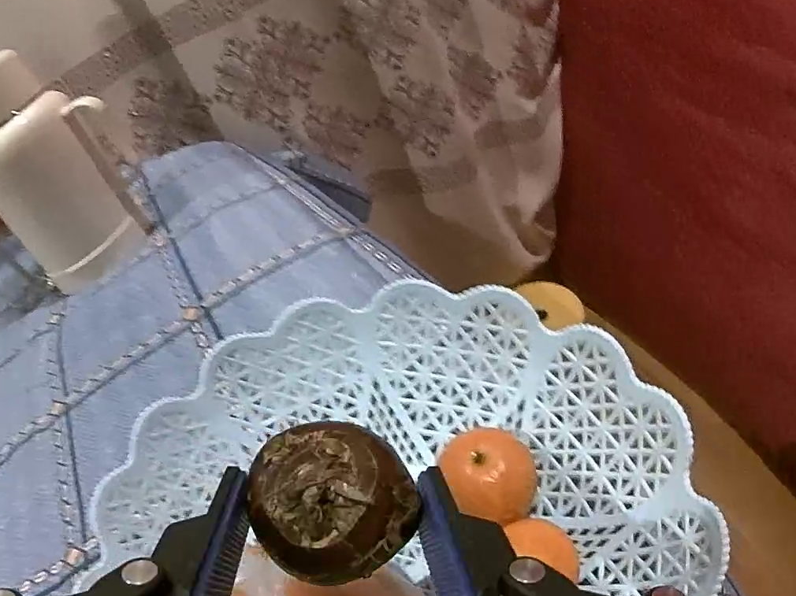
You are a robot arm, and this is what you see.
Seen from the camera, does reaching the brown wrinkled fruit at (x=332, y=495) from its left put the hand between the orange-yellow fruit at (x=533, y=538) and the brown wrinkled fruit at (x=332, y=495)?

No

In a horizontally flipped copy of this photo, is the orange-yellow fruit at (x=533, y=538) to the left or right of the brown wrinkled fruit at (x=332, y=495)?

Left

